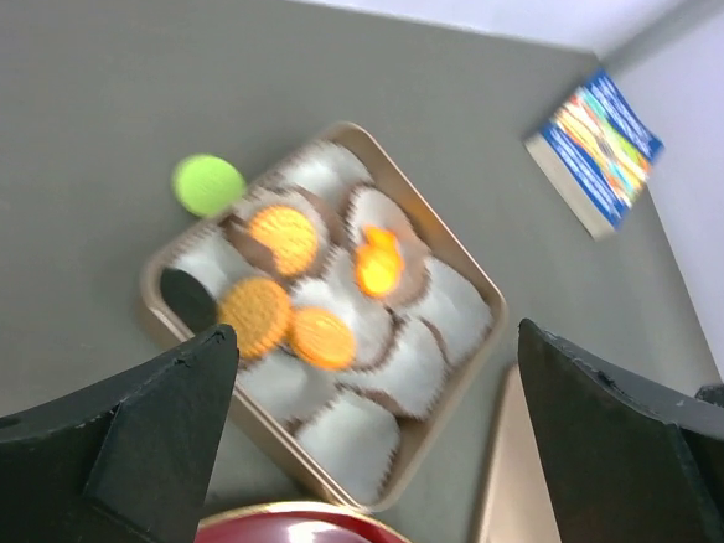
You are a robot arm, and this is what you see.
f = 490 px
Question: How far apart are the dark disc at (190, 296) and the green cookie at (207, 185) in real space, point to point?
[a] 57 millimetres [b] 85 millimetres
Answer: b

Question: Tell me the distance from the viewpoint to the dark disc at (190, 296).
[a] 178 millimetres [b] 436 millimetres [c] 278 millimetres [d] 113 millimetres
Answer: c

Question: Is the green cookie at (207, 185) more than 100 millimetres from where the picture was taken?
[a] No [b] Yes
Answer: b

Question: Point (141, 527) or point (377, 243), which one's closer?
[a] point (377, 243) [b] point (141, 527)
Answer: b

Question: What is the depth value of point (569, 165)?
[a] 244 millimetres [b] 507 millimetres [c] 117 millimetres
Answer: b

Question: Less than 200 millimetres between the lens and point (517, 192)?
[a] Yes [b] No
Answer: b

Question: Not the pixel distance, the real one: how far is point (141, 527) from point (284, 16)?
[a] 236 millimetres [b] 404 millimetres
Answer: b

Question: What's the camera depth reading for point (469, 355)?
[a] 645 millimetres [b] 349 millimetres
Answer: b

